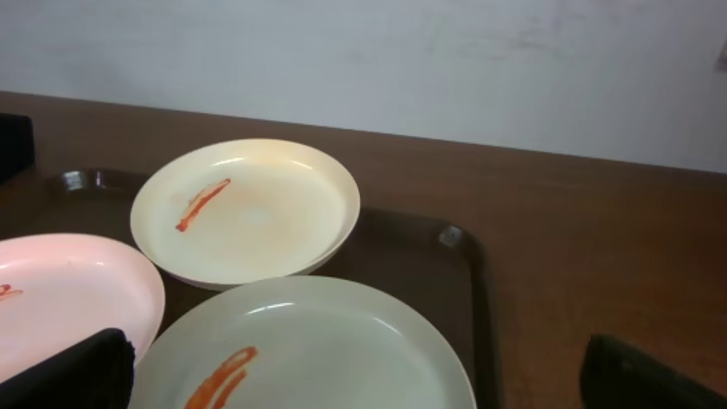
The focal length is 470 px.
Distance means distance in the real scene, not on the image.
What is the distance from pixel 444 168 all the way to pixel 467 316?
0.237 metres

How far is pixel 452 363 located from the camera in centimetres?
28.5

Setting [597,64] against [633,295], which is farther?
[597,64]

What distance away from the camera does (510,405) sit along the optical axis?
0.288 metres

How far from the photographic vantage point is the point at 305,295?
33.1cm

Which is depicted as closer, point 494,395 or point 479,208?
point 494,395

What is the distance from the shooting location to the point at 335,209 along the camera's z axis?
414mm

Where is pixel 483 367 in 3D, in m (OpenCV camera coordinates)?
(0.077, 0.105, 0.308)

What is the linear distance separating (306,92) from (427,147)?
17.3cm

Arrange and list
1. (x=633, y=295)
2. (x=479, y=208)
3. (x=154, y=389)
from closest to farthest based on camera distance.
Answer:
1. (x=154, y=389)
2. (x=633, y=295)
3. (x=479, y=208)

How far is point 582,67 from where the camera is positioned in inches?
21.76

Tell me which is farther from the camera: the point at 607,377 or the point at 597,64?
the point at 597,64

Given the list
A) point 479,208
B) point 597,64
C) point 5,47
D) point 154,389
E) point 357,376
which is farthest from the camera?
point 5,47

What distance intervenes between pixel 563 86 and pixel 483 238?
256 mm

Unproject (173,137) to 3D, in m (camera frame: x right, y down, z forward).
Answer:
(-0.232, -0.082, 0.565)

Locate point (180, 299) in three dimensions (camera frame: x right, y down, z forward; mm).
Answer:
(-131, 68, 336)

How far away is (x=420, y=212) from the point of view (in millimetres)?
466

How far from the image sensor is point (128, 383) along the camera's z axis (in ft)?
0.313

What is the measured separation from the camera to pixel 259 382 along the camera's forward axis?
0.282 meters

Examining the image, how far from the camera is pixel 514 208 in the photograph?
1.591ft

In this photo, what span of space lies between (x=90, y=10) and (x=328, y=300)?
0.525m

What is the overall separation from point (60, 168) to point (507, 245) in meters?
0.454

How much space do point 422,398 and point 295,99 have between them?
0.442 meters
